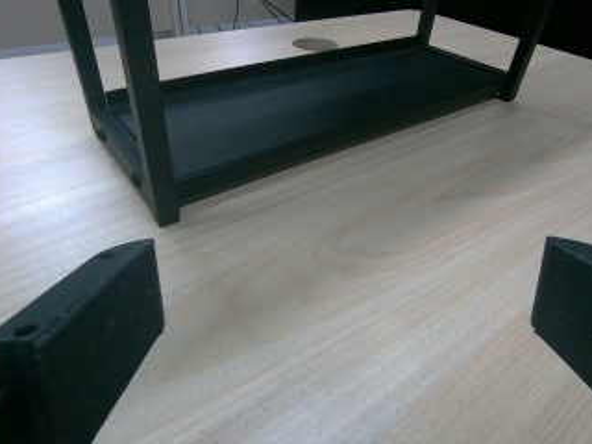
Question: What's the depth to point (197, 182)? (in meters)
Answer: The depth is 0.20 m.

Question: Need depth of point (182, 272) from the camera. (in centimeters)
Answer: I'd say 17 cm.

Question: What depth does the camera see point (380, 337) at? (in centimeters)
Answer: It's 14 cm away.

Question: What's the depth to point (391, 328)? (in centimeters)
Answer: Around 15 cm.

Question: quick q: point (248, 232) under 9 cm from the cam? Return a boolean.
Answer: False

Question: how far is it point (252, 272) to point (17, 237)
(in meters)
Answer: My estimate is 0.11 m.

